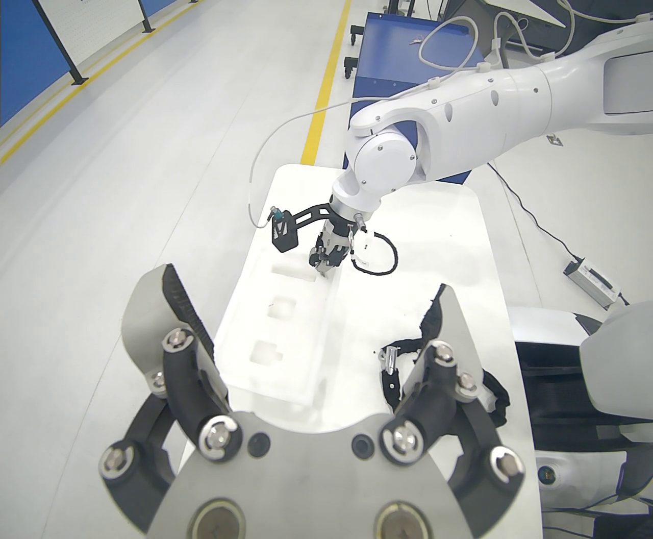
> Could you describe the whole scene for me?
A gripper with two open fingers fills the bottom of the view, above a white table with a pale recessed tray and a black object on it. A white robot arm comes in from the upper right, with its tool end over the table. Around them is a light grey floor with yellow lines, a blue cart behind the table and blue panels at the upper left.
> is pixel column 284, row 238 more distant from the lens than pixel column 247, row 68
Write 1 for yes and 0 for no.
0
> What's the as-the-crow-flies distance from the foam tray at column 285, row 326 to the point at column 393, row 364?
206 millimetres.
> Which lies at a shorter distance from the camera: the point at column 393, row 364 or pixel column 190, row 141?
The point at column 393, row 364.
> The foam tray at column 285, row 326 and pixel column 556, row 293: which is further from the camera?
Pixel column 556, row 293.
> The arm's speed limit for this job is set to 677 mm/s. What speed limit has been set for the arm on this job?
The arm's speed limit is set to 677 mm/s.
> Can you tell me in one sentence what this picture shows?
A white robot arm reaches down over a white table holding a white tray with recesses, seen from above a metal and black gripper.
